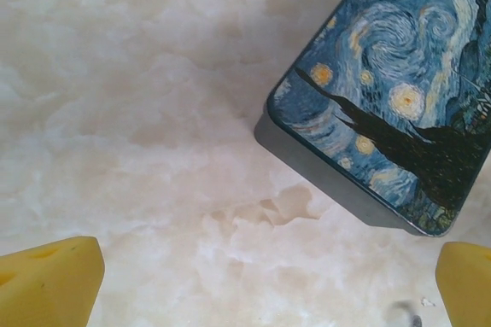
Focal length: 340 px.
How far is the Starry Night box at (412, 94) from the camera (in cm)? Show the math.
Actual size ≈ 12.7 cm
Endpoints: (323, 25), (488, 152)
Size in pixels = √((488 - 323)² + (152 - 25)²) = 208 px
Depth = focal length · actual size / size in pixels = 340 · 12.7 / 208 = 20.8 cm
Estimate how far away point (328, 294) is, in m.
0.243
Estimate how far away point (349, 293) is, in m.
0.246
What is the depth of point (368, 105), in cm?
19.6
